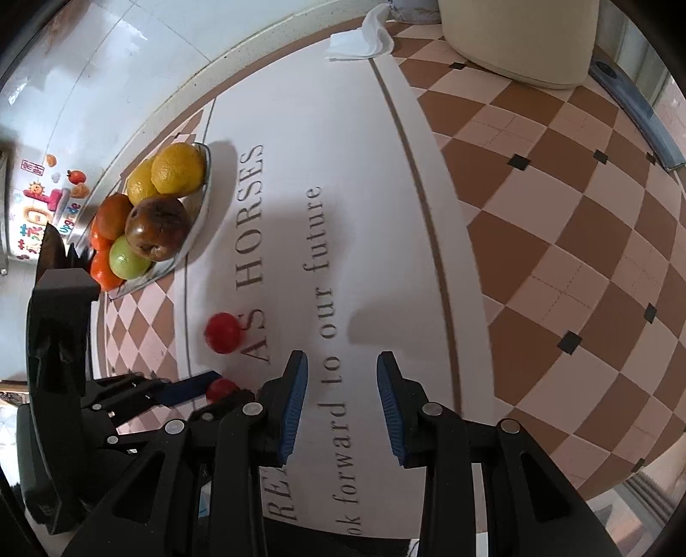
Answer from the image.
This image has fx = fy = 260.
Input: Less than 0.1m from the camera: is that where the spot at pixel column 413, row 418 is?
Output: Yep
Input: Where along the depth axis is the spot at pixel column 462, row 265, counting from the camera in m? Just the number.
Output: 0.143
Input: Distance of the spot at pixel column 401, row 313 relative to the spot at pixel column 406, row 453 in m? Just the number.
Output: 0.098
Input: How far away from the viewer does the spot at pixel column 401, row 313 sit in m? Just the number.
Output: 0.153
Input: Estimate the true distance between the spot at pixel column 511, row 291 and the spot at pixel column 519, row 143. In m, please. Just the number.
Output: 0.108
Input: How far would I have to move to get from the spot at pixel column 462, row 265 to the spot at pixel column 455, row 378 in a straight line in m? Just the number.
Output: 0.065
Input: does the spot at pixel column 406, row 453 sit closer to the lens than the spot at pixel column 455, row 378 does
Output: Yep
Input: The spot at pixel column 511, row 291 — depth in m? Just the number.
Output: 0.130
